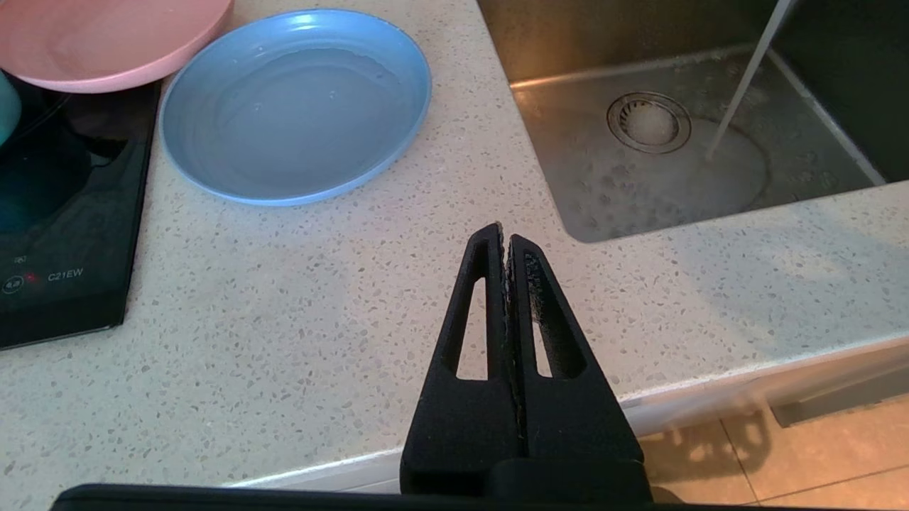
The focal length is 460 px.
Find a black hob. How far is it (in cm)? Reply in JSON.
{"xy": [74, 151], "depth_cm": 35.5}
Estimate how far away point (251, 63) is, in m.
0.399
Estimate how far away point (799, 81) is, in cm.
62.1
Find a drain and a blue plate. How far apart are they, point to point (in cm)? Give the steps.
Drain: pixel (648, 119), depth: about 61.6 cm
Blue plate: pixel (295, 105), depth: about 37.8 cm
Offset across the image: about 39.5 cm
Depth offset = 61.6 - 37.8 = 23.8 cm
Total distance = sqrt(offset across the image^2 + depth offset^2) = sqrt(39.5^2 + 23.8^2) = 46.1 cm
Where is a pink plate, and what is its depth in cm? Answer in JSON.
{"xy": [80, 45], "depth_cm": 40.4}
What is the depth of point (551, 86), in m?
0.656
